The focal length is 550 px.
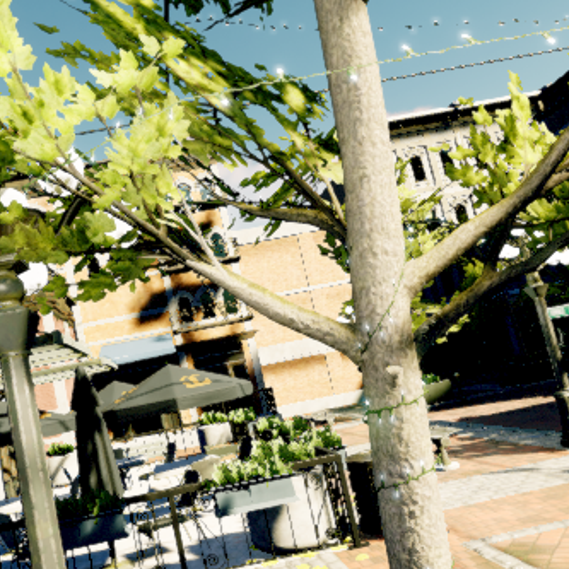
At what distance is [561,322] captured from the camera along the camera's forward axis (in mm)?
30341

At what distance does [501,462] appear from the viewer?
30.5ft

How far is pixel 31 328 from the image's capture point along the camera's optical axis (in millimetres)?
2511

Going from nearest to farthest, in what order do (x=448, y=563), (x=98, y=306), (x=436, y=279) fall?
(x=448, y=563), (x=98, y=306), (x=436, y=279)

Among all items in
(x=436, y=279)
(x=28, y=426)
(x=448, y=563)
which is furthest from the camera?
(x=436, y=279)

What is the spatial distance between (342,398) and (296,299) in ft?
16.6

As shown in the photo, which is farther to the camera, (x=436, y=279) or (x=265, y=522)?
(x=436, y=279)

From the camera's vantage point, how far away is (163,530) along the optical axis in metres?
8.11

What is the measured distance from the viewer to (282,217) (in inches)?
145

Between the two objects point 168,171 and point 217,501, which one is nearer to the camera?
point 168,171

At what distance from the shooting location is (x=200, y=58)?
12.8 feet

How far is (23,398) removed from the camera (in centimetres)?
239

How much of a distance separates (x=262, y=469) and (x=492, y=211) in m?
3.96

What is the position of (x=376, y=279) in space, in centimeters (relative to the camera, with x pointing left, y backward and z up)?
(-45, -300, 1)

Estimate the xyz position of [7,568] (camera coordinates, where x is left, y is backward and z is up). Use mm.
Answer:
(4121, -7286, -4256)

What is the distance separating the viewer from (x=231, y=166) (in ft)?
9.87

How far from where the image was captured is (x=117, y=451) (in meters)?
13.0

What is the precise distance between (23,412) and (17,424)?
0.06 m

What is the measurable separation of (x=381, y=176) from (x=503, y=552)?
4195 millimetres

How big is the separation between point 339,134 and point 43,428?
6908 millimetres

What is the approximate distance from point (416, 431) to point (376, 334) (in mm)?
546

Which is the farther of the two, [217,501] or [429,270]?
[217,501]

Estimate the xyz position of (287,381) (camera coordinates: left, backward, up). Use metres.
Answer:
(0.00, -25.74, -4.64)
